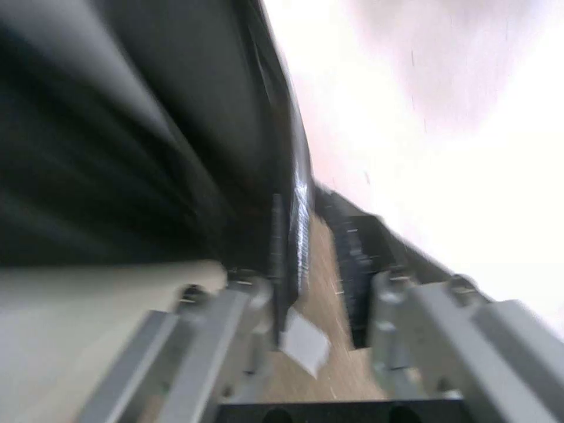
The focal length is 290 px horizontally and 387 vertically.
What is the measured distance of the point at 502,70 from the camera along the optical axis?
11.97 inches

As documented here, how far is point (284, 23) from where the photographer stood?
0.416 metres

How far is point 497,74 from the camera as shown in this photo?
0.308 metres
